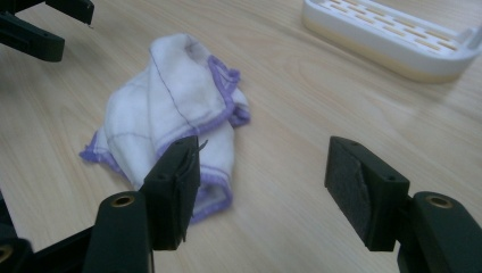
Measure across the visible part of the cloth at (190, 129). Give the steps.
Actual size ≈ 9.5 cm
Edges: (119, 88), (235, 155)
Size in the image = √((235 - 119)² + (155 - 88)²) = 134 px
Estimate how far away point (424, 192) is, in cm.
6.8
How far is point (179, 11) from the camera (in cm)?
30.9
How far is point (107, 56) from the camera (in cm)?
26.8
